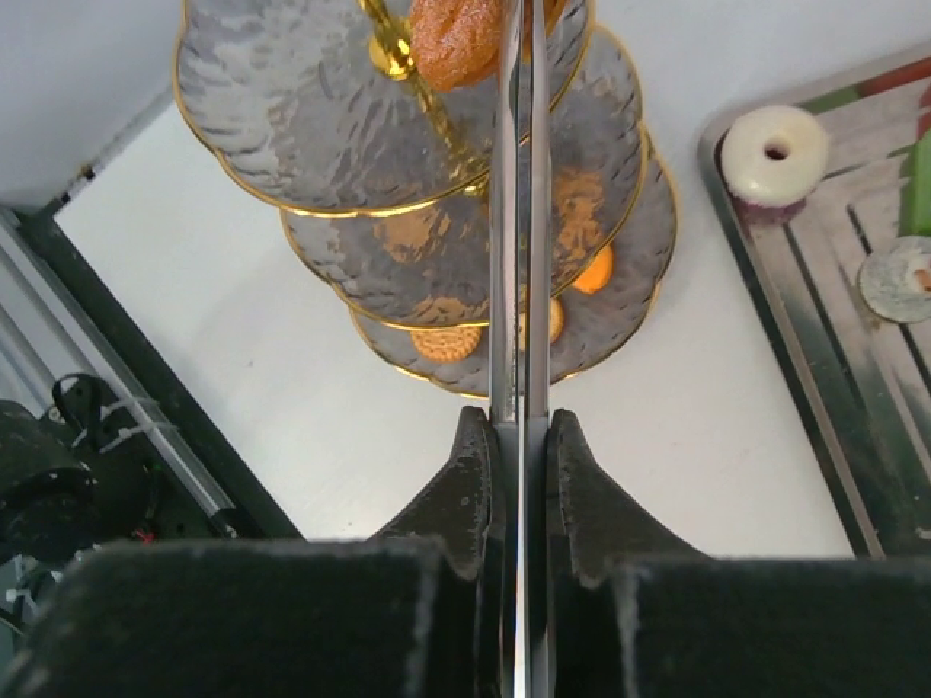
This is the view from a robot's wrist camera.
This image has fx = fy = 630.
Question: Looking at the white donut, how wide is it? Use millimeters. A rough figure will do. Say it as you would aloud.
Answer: sixty-seven millimetres

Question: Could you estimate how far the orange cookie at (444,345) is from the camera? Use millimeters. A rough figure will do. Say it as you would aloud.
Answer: four hundred twenty-nine millimetres

